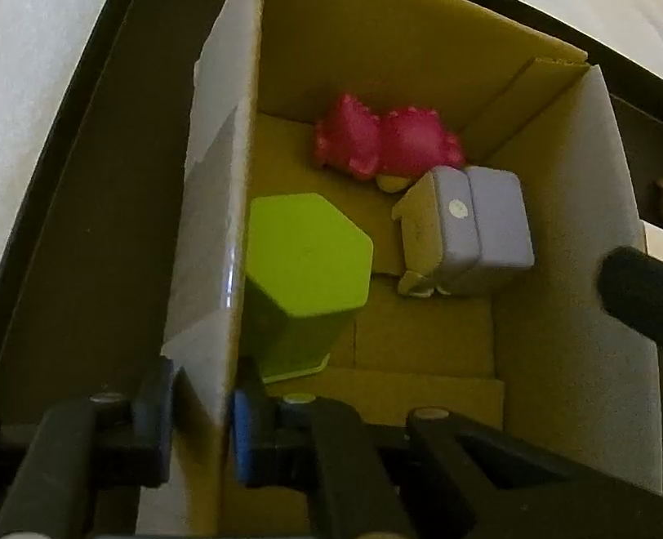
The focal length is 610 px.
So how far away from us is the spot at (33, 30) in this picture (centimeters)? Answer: 24.3
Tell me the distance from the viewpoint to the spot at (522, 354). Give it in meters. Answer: 0.252
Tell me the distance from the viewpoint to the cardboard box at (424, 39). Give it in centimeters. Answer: 21.9
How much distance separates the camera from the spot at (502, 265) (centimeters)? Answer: 23.1
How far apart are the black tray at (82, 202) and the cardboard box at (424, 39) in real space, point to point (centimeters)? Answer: 15.0
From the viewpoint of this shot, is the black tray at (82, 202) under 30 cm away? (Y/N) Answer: Y
